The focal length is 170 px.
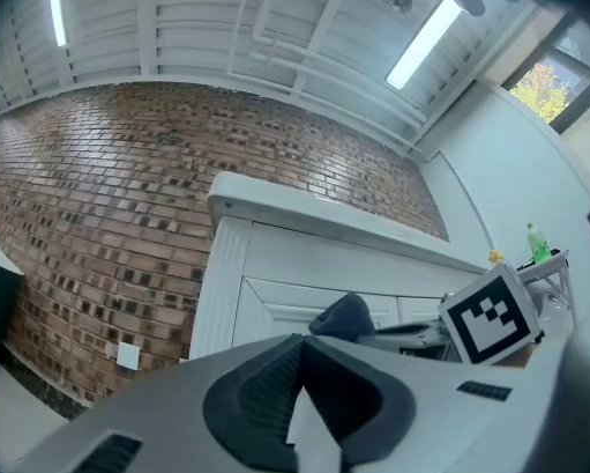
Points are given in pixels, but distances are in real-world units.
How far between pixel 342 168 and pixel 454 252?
3.550 ft

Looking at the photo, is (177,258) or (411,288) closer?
(411,288)

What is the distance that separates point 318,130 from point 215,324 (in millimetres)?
1706

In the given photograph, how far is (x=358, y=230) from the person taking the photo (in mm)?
293

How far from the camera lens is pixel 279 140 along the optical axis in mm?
1211

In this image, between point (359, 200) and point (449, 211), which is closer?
point (359, 200)

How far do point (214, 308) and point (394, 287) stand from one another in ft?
1.068

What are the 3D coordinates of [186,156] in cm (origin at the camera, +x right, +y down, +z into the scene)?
(-63.2, -47.1, 88.5)

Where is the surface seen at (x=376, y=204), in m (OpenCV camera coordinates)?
(0.623, -0.252, 1.245)

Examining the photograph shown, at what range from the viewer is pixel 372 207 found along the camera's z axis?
1.204 m

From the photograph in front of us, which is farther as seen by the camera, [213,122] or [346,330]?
[213,122]

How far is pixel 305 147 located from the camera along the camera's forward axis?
1269 mm

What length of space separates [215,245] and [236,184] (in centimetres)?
9.5

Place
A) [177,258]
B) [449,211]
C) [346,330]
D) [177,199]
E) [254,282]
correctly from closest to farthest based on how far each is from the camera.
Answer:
[346,330] < [254,282] < [177,258] < [177,199] < [449,211]

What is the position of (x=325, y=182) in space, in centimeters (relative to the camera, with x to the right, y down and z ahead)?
(20.3, -37.2, 115.3)

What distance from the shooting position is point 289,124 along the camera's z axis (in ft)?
4.471

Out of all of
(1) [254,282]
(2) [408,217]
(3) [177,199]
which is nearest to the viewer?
(1) [254,282]

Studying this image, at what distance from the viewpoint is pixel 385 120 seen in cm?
185.7

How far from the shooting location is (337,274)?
28.6 centimetres

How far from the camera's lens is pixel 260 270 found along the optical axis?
0.820 feet

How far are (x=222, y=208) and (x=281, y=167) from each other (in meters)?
0.920

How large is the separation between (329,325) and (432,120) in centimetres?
278.7

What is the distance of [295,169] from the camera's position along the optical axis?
43.79 inches
